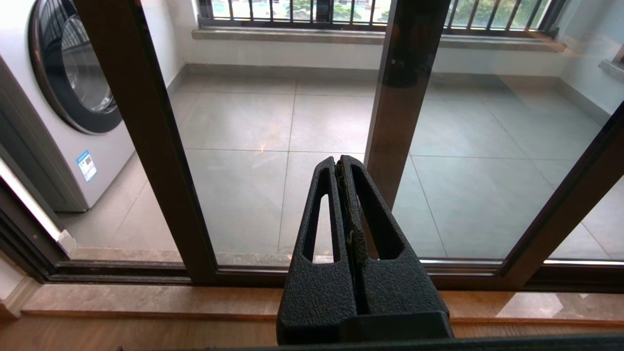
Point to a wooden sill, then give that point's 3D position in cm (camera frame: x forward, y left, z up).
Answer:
[146, 302], at (90.0, 48.4, -34.9)

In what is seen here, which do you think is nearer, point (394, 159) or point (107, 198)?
point (394, 159)

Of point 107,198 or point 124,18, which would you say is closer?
point 124,18

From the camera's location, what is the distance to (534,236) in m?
0.777

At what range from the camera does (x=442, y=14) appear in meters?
0.456

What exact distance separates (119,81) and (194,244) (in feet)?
1.441

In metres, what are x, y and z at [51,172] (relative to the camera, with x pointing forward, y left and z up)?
(0.980, 0.826, 0.029)

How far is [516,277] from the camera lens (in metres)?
0.895

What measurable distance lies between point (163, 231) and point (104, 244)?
19.2 cm

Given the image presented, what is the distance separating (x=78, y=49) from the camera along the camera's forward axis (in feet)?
3.226

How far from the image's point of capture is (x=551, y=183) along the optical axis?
2.239 ft

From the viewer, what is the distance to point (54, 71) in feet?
2.894

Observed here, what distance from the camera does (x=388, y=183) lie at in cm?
70.5

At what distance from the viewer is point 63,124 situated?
0.945 metres

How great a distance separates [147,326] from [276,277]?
0.377 meters

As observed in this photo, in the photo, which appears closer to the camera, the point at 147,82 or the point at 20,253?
the point at 147,82

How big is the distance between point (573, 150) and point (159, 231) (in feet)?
3.874

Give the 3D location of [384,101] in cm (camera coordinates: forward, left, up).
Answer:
(56.5, -12.7, 14.4)
